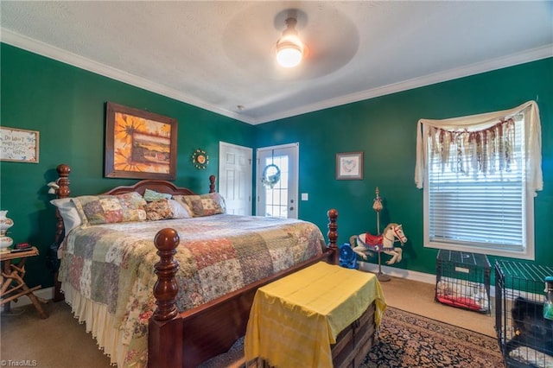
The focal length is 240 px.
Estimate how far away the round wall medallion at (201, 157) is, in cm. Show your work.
Endpoints: (200, 148), (200, 169)
Physical size ≈ 35.5 cm
Size in pixels = 169 − 148 = 21 px
Distance from the camera = focal length × physical size ÷ size in pixels = 240 × 35.5 ÷ 21 = 405.7 cm
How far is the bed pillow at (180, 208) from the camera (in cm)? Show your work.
Endpoints: (167, 200), (191, 217)
Physical size ≈ 38.9 cm
Size in pixels = √((191 − 167)² + (217 − 200)²) = 29 px
Distance from the camera = focal length × physical size ÷ size in pixels = 240 × 38.9 ÷ 29 = 321.9 cm
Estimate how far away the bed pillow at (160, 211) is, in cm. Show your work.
Endpoints: (145, 210), (171, 210)
Physical size ≈ 32.2 cm
Size in pixels = 171 − 145 = 26 px
Distance from the camera = focal length × physical size ÷ size in pixels = 240 × 32.2 ÷ 26 = 297.2 cm
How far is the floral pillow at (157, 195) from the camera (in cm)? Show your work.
Endpoints: (144, 192), (171, 198)
Physical size ≈ 37.3 cm
Size in pixels = √((171 − 144)² + (198 − 192)²) = 28 px
Distance from the camera = focal length × physical size ÷ size in pixels = 240 × 37.3 ÷ 28 = 319.7 cm
